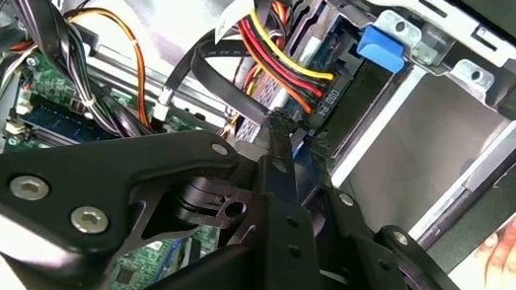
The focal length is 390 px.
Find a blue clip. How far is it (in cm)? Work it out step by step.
Location: (382, 45)
Edge pixels: (360, 37), (405, 61)
Apparent size = √((405 − 360)² + (61 − 37)²) = 51 px
Real size ≈ 1.8 cm
Depth = focal length × real size ÷ apparent size = 390 × 1.8 ÷ 51 = 13.8 cm
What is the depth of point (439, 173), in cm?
20.1
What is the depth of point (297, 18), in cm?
20.4
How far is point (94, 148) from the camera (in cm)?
8.6
